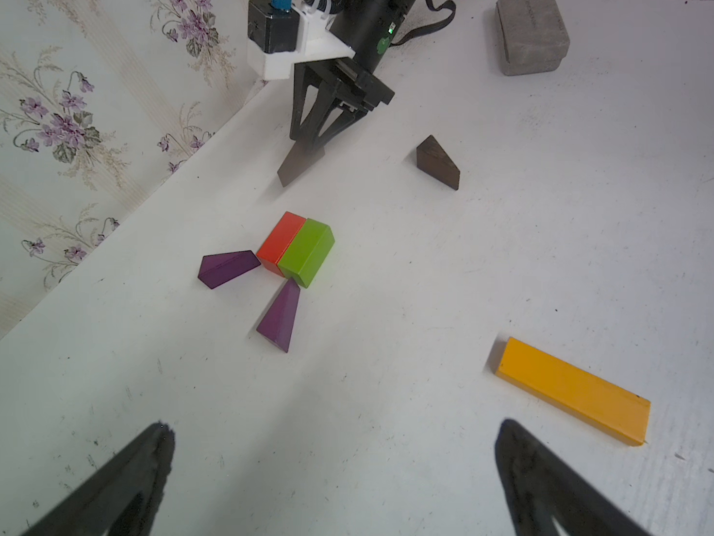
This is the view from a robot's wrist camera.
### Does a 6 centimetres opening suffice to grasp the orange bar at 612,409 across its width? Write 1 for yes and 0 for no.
1

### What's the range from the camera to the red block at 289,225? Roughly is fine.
36 centimetres.

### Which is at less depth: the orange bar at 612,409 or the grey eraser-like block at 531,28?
The orange bar.

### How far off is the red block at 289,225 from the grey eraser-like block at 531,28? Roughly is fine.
40 centimetres.

